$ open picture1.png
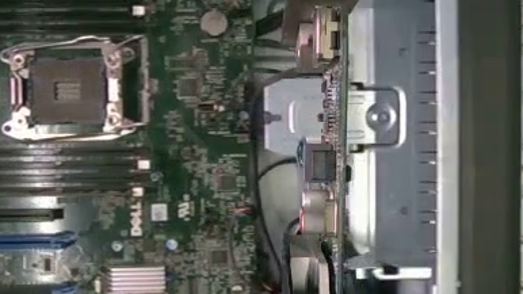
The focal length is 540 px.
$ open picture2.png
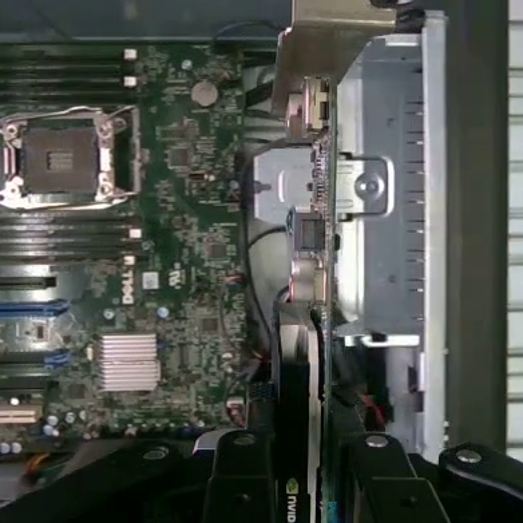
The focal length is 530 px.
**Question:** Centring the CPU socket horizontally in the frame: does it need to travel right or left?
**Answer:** right

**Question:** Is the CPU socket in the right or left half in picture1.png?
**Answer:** left

